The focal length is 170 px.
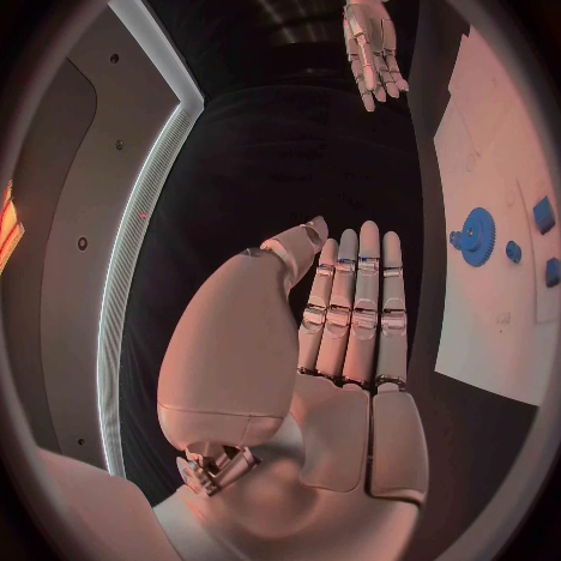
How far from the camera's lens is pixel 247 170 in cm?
82.7

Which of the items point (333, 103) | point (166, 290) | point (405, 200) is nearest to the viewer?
point (405, 200)

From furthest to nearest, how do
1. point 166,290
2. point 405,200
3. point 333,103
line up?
point 166,290 → point 333,103 → point 405,200

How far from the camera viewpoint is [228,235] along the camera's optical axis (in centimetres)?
80.9

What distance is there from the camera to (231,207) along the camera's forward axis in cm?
82.6

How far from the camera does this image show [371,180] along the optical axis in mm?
608

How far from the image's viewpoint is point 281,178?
2.489 ft

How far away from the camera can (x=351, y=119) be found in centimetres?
66.2

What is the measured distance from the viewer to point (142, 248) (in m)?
1.040

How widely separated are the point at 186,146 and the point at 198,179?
450 millimetres

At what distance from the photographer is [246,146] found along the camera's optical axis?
853 millimetres

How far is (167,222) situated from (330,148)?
111.3 centimetres

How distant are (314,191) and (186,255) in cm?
76.6

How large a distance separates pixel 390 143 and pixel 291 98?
633mm

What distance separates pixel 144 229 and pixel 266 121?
1.138 metres

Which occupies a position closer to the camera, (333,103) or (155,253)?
(333,103)

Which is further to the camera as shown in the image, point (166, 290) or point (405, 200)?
point (166, 290)

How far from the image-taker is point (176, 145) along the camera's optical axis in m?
1.081

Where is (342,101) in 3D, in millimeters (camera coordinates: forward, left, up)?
(681, -353, 827)

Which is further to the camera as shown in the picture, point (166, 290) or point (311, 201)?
point (166, 290)

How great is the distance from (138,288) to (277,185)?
1187 millimetres

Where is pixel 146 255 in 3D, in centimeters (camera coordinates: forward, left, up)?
(100.0, 102.1, 14.8)

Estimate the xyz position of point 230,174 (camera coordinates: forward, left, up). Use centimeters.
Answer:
(86.1, 29.4, 49.9)
